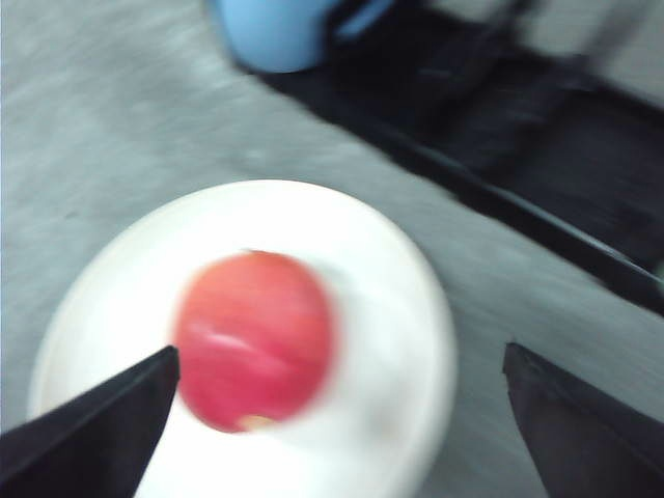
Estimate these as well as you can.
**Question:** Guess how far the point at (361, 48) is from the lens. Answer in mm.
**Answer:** 311 millimetres

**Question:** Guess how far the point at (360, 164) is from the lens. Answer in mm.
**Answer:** 302 millimetres

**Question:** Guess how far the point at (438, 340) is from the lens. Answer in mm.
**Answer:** 237 millimetres

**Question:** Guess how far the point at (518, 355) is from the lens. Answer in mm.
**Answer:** 117 millimetres

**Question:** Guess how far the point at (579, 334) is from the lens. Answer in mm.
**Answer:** 237 millimetres

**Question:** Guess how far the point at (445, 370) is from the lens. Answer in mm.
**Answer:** 236 millimetres

